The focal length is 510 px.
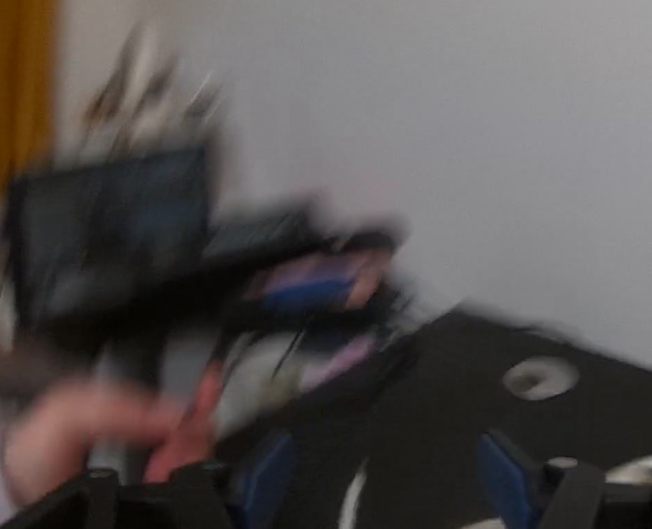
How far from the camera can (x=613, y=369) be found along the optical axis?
1.305 ft

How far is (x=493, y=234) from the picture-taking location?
0.564 meters

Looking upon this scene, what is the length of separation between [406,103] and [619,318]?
1.163 feet

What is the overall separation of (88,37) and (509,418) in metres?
1.348

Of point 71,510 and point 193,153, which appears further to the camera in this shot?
point 193,153

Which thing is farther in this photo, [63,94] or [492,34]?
[63,94]

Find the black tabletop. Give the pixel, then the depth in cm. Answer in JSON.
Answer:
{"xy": [620, 401], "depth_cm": 35.6}

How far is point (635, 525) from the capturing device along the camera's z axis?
0.070 m

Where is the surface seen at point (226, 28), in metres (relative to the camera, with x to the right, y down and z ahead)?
(-0.188, -0.431, 0.849)

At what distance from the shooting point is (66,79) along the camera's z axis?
1.214 metres

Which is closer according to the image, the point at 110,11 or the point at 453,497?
the point at 453,497

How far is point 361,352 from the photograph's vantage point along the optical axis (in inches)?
19.17

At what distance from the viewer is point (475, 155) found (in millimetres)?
552

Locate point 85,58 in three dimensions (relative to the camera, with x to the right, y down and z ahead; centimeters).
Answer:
(-65.5, -56.4, 118.9)

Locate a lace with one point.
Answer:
(346, 528)

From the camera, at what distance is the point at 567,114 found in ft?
1.489

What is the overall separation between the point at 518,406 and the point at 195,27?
3.010 feet

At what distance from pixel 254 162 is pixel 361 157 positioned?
261 mm

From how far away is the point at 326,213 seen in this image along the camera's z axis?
0.775m
